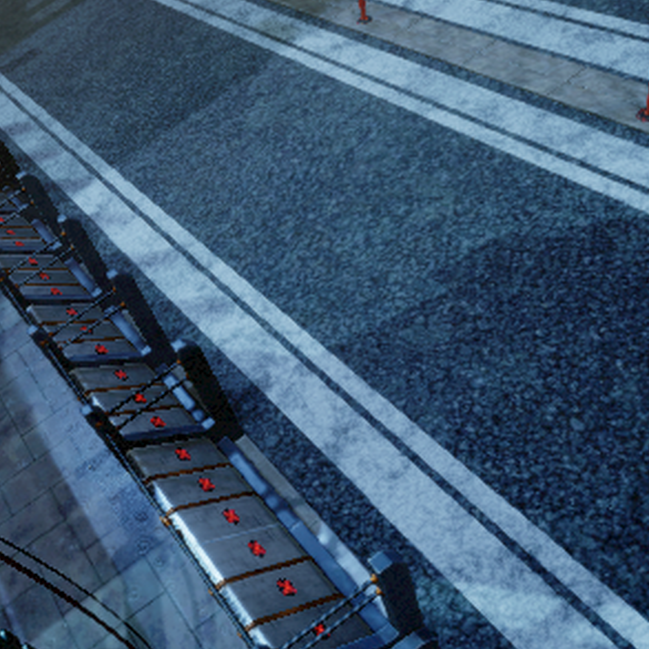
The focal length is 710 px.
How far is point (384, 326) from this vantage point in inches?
261

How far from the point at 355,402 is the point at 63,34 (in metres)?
10.5

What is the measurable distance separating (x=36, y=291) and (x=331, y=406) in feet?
11.1

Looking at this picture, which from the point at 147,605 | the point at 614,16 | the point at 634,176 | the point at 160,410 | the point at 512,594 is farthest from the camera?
the point at 614,16

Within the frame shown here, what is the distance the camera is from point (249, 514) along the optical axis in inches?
199

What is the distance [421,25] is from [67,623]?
836 cm

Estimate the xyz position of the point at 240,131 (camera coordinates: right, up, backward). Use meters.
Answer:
(-1.13, 2.37, -9.46)

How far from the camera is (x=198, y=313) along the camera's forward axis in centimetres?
732

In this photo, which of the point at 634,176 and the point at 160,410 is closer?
the point at 160,410

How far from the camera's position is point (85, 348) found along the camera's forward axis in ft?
21.1

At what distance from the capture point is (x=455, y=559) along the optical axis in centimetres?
497

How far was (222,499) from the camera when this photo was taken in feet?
16.7

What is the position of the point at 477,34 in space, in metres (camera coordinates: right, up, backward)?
(1.70, 3.32, -9.50)

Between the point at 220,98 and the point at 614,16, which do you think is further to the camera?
the point at 220,98

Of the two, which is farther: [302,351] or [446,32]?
[446,32]

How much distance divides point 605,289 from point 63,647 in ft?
17.3

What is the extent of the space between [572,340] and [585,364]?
0.27 meters

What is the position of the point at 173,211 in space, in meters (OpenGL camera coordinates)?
(-1.84, 1.31, -8.65)

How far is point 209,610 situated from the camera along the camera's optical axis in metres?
5.02

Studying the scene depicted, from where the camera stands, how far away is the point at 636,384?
5.69 metres

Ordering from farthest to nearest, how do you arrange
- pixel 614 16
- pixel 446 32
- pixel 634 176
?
pixel 446 32 > pixel 614 16 > pixel 634 176

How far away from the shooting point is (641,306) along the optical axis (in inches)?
243

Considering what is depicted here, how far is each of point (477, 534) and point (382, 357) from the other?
187 cm
